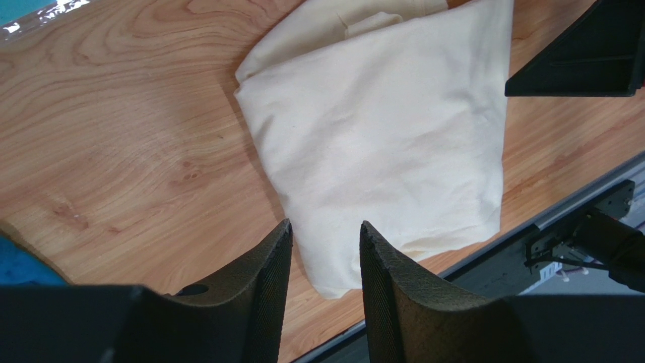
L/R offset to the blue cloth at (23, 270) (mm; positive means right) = -218
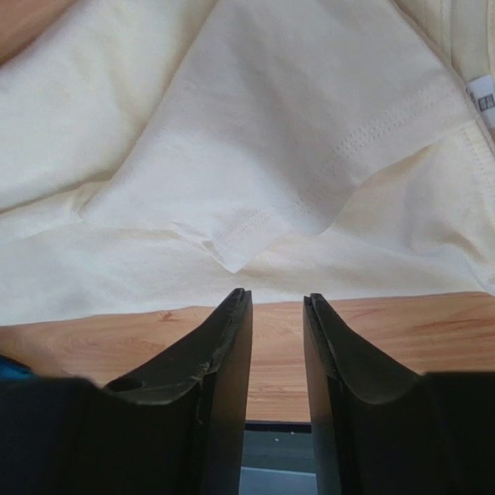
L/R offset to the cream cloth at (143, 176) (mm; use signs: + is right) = -73
